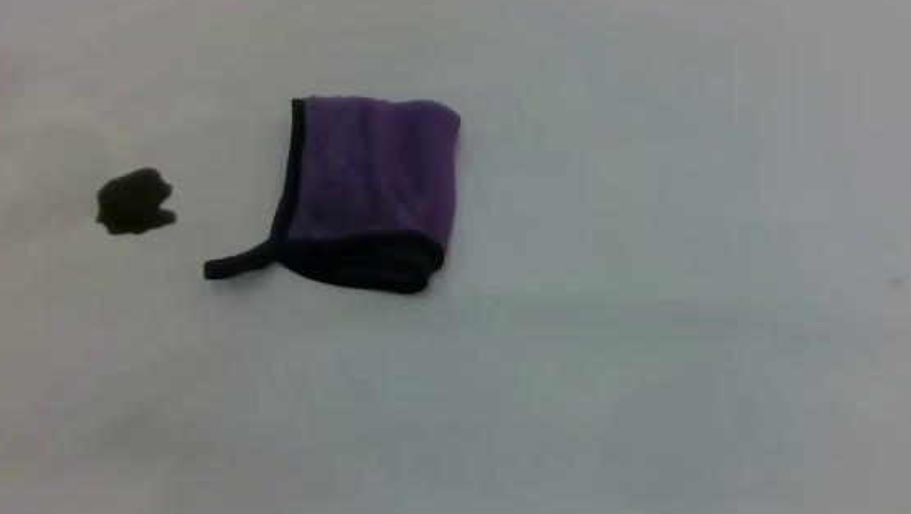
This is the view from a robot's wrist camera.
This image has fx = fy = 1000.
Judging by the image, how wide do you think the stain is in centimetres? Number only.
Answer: 4.0
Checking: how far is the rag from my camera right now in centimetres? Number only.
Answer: 56.0
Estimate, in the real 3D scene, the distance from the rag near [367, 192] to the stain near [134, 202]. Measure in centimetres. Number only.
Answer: 14.1
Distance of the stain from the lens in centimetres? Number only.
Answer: 58.7
